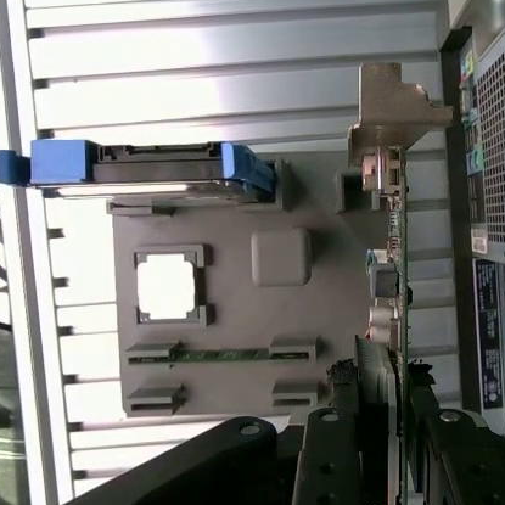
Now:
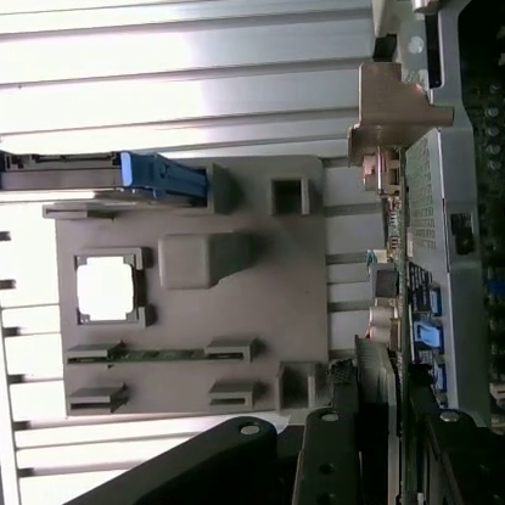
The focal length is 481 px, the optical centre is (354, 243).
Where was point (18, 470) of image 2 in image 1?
[73, 472]
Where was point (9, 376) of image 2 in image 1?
[63, 376]
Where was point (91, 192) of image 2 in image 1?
[184, 185]
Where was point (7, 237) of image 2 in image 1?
[61, 234]
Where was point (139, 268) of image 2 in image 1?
[200, 266]
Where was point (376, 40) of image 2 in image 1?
[450, 32]
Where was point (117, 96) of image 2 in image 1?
[175, 90]
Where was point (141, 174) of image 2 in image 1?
[240, 166]
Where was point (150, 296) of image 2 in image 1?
[209, 295]
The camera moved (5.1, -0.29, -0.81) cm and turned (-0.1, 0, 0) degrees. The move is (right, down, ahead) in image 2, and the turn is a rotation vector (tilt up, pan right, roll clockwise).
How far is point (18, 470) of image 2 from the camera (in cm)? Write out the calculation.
In image 1: (73, 472)
Lens distortion: small
Without the rotation = (73, 472) rotated by (0.1, 0, 0) degrees = (73, 471)
Parallax in x = 73 - 18 = 55 px
Pixels from centre = 73 - 354 = -281 px
Depth = (focal length × move right - pixels from centre × move ahead) / parallax = (481 × 5.1 - (-281) × (-0.81)) / 55 = (2453.1 - 227.61) / 55 = 2225.49 / 55 = 40.5 cm
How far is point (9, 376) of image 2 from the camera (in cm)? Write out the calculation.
In image 1: (63, 376)
Lens distortion: too large to triangulate
Depth ≈ 39.9 cm
